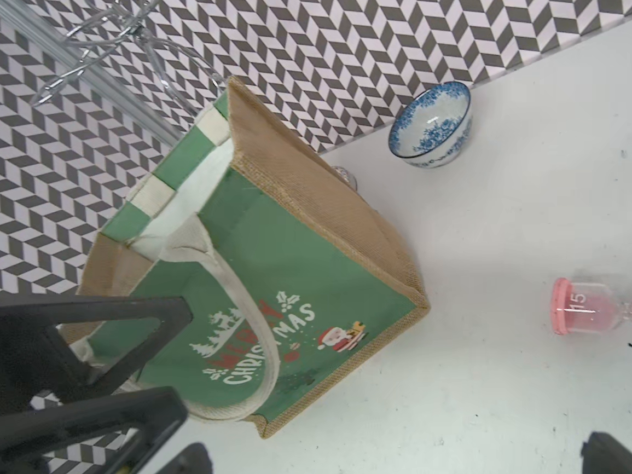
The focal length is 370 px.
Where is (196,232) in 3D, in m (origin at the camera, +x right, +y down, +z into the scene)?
(-0.079, -0.002, 0.266)

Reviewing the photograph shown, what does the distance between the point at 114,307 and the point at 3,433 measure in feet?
0.271

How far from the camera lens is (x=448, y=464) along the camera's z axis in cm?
28.3

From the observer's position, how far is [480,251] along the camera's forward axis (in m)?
0.370

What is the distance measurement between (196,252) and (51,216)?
1.915 ft

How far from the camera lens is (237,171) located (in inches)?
10.47

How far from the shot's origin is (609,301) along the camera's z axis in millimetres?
258

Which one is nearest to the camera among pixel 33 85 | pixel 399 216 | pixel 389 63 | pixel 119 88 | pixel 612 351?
pixel 612 351

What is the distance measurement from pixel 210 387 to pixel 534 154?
413mm

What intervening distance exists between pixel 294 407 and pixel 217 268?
23.5cm

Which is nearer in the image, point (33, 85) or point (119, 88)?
point (33, 85)

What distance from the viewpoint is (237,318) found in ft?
1.048

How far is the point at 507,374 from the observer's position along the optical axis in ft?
0.944

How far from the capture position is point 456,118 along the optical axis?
0.483m

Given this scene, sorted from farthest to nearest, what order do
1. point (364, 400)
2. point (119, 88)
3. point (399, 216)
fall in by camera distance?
point (119, 88)
point (399, 216)
point (364, 400)

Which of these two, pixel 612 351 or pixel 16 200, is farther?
pixel 16 200

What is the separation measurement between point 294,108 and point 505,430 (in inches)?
23.67

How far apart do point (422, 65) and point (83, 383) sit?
540 mm

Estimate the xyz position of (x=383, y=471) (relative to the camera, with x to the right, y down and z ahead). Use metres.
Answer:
(0.063, 0.201, 0.321)

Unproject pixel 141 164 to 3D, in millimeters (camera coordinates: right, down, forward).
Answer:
(-355, -139, 840)

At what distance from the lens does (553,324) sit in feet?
0.867

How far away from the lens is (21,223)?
68.9cm

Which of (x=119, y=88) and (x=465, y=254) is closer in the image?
(x=465, y=254)
